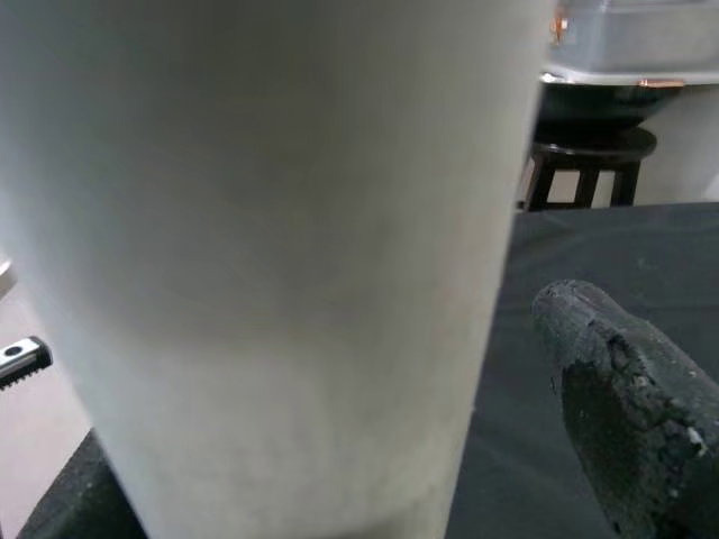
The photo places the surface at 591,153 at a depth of 860 millimeters.
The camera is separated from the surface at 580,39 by 742 millimeters.
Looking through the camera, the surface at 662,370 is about 65 millimeters away.
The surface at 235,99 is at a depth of 41 millimeters.
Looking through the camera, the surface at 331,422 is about 59 millimeters away.
